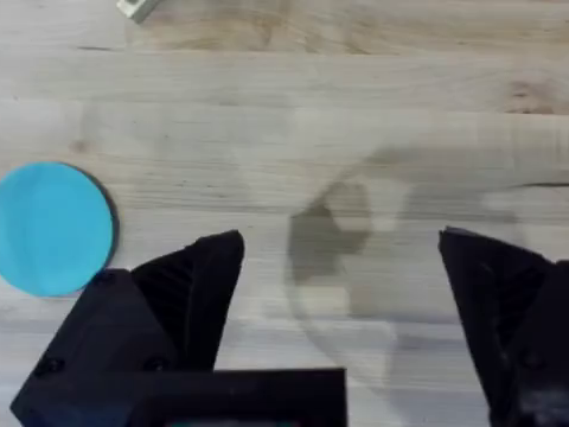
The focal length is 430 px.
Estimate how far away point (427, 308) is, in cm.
36.8
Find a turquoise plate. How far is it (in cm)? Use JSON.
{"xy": [48, 228], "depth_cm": 37.4}
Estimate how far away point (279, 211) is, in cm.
37.0
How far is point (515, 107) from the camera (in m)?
0.36
